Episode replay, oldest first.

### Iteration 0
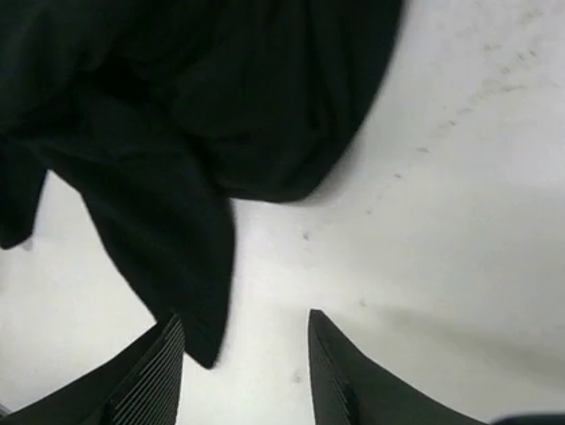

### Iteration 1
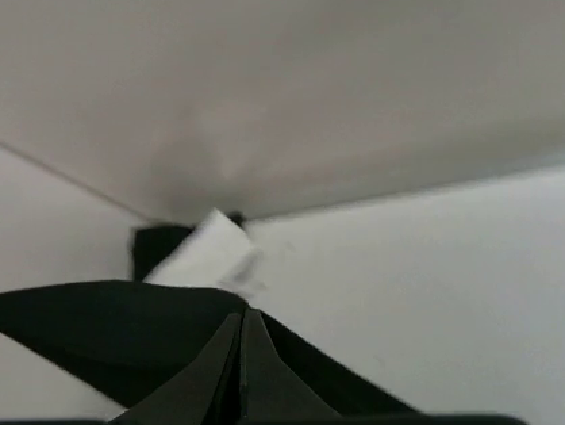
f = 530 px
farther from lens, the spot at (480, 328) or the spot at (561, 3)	The spot at (480, 328)
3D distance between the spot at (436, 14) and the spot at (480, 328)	12 inches
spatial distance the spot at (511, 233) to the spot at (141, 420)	22 inches
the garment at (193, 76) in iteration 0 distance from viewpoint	9 inches
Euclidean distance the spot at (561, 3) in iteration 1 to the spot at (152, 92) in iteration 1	16 inches
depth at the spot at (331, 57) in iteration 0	7 inches
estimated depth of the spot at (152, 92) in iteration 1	23 inches
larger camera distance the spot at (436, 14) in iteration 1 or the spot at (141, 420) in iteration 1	The spot at (436, 14) in iteration 1
